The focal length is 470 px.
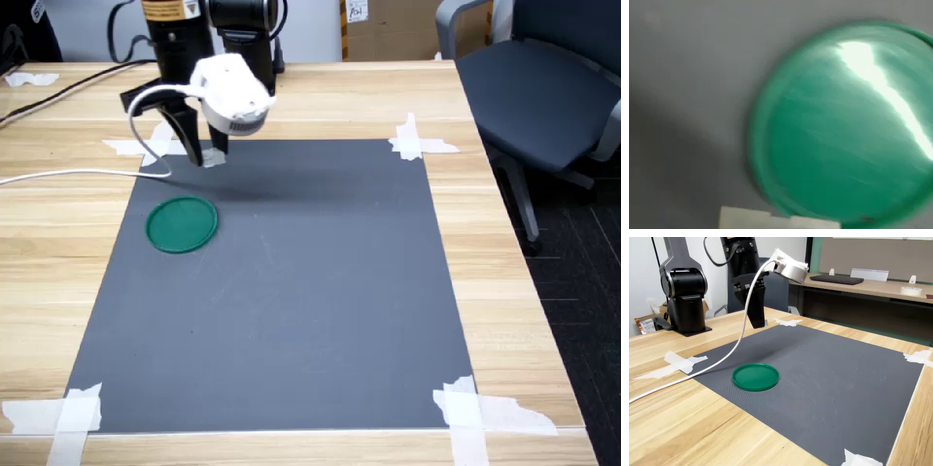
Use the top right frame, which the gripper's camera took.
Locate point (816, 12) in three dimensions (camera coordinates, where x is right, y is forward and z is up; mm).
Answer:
(13, 177, 38)

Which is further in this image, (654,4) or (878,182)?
(878,182)

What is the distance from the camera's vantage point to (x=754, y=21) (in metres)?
0.17

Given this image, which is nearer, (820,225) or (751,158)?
(820,225)

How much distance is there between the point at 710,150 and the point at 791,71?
0.04 m

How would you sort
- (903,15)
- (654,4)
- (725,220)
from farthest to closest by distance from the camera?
(903,15) > (654,4) > (725,220)

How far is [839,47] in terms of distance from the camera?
18.0 cm

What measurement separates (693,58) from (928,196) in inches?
4.50

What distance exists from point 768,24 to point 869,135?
0.06 m

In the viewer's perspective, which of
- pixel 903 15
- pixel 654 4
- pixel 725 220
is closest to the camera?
pixel 725 220

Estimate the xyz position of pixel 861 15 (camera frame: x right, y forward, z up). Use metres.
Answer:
(0.030, 0.181, 0.038)

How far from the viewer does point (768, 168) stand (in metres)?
0.19

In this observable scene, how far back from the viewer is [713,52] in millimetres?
173

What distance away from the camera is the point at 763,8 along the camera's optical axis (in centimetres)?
17.2

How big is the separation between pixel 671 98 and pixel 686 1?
0.119ft

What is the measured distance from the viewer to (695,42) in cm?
17.0

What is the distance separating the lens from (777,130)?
0.608ft

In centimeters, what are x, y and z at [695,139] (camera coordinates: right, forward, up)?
(-3.3, 18.1, -1.0)

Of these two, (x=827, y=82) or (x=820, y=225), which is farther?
(x=827, y=82)

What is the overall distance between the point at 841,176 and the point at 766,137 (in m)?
0.04

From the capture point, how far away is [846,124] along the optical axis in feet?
0.63

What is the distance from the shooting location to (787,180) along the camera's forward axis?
0.631 ft
